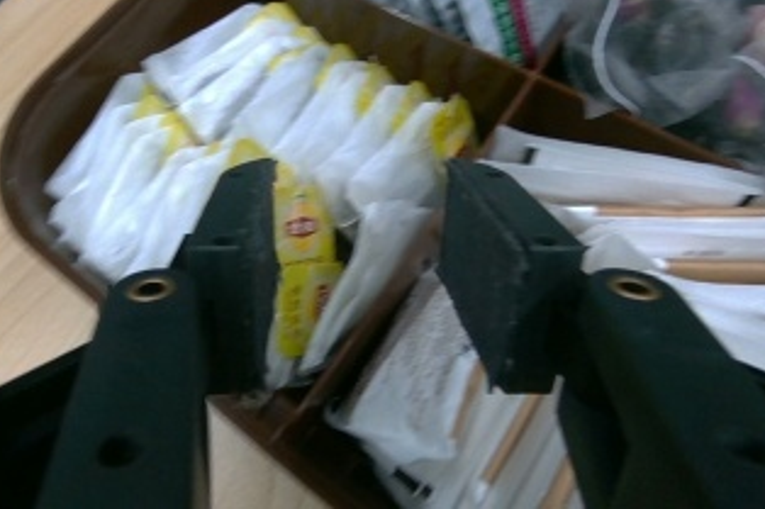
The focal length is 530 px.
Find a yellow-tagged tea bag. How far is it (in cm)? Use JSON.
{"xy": [308, 281], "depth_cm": 16.4}
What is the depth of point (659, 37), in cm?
14.2
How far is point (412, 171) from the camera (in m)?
0.17
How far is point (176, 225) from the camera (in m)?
0.16
